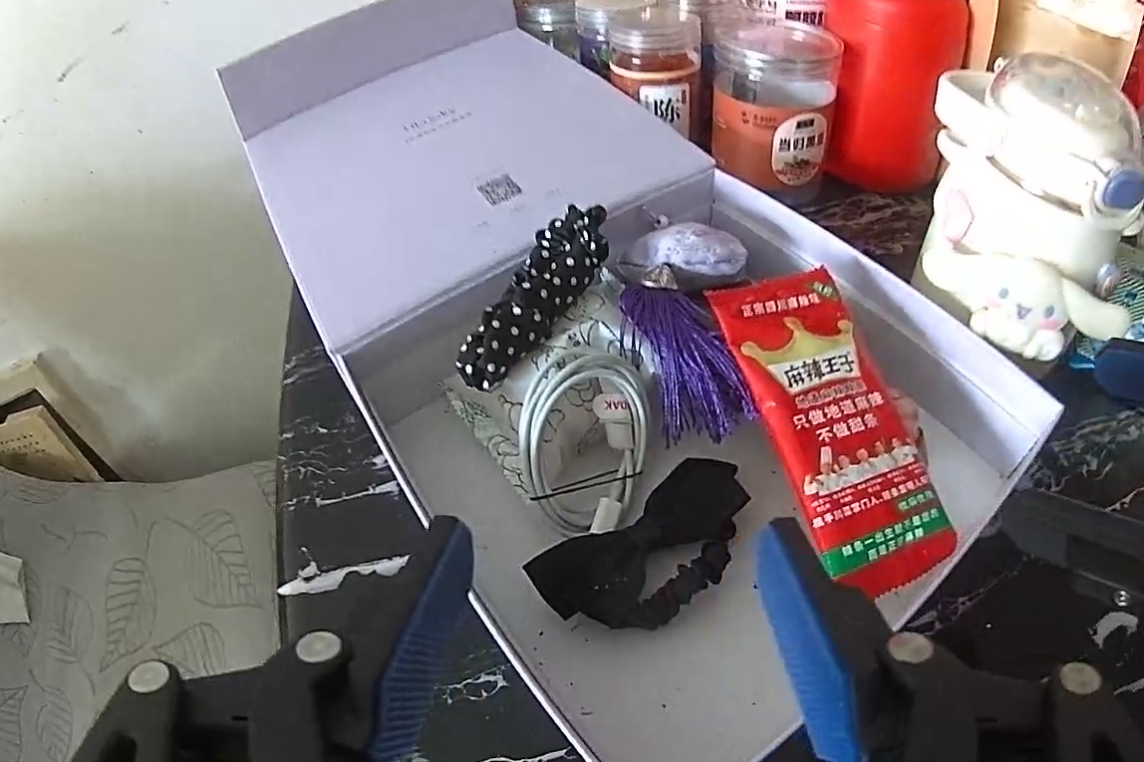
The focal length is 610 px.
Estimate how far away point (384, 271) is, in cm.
27.5
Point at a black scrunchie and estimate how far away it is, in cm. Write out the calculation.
Location: (561, 268)
Edge pixels: (512, 280), (563, 315)
Size in pixels = √((563 - 512)² + (315 - 280)²) = 62 px
Real size ≈ 2.7 cm
Distance from the camera = focal length · real size / size in pixels = 610 · 2.7 / 62 = 26.6 cm
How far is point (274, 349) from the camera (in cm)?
63.2
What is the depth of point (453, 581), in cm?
10.1
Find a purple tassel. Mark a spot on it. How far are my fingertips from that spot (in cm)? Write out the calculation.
Where the fingertips would meet: at (614, 519), depth ≈ 13.1 cm
Purple tassel: at (700, 377), depth ≈ 24.7 cm
Ahead = object depth - fingertip depth = 24.7 - 13.1 = 11.6 cm
Right of the fingertips ≈ 3.4 cm
Down from the fingertips ≈ -2.8 cm
Straight-line distance = √(ahead² + right² + down²) = √(11.6² + 3.4² + (-2.8)²) = 12.4 cm
